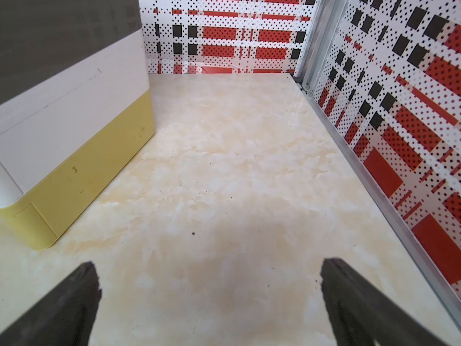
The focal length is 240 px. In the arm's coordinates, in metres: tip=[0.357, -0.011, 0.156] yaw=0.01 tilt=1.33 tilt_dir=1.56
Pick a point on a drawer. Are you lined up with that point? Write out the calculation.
Drawer: pixel (13, 82)
Going straight down, the gripper lands: below the picture
Error right in the picture ≈ -0.134 m
Error up in the picture ≈ 0.107 m
Picture right, in the arm's axes = (cos(yaw), sin(yaw)) = (cos(0.01), sin(0.01)) = (1.000, 0.010)
Picture up, in the arm's axes = (-sin(yaw), cos(yaw)) = (-0.010, 1.000)
Move = error right * picture right + error up * picture up = -0.134 * (1.000, 0.010) + 0.107 * (-0.010, 1.000) = (-0.135, 0.106) m
Target = tip + move = (0.357, -0.011) + (-0.135, 0.106) = (0.222, 0.095) m
Distance to move = sqrt((-0.135)^2 + 0.106^2) = 0.172 m
Lined up (within 0.02 m)? 0.172 >= 0.02, so no
